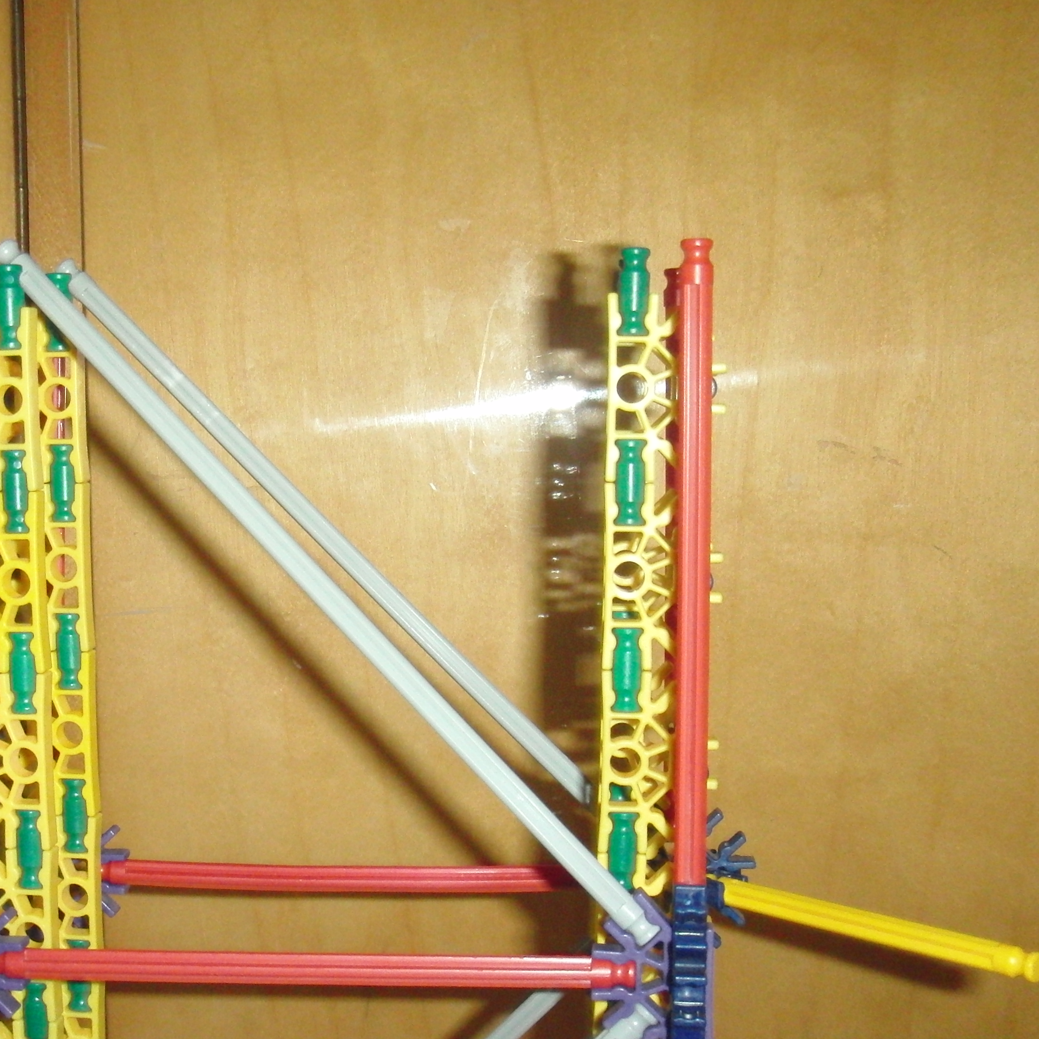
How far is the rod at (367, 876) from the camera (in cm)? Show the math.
Edge pixels: (103, 873), (572, 879)
True span ≈ 11.1 cm
Span in pixels = √((572 - 103)² + (879 - 873)²) = 469 px
Focal length ≈ 1800 px
Depth = focal length × true span / span in pixels = 1800 × 11.1 / 469 = 42.6 cm
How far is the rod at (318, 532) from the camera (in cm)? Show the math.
Edge pixels: (59, 265), (591, 795)
True span ≈ 16.9 cm
Span in pixels = √((591 - 59)² + (795 - 265)²) = 751 px
Depth = focal length × true span / span in pixels = 1800 × 16.9 / 751 = 40.5 cm
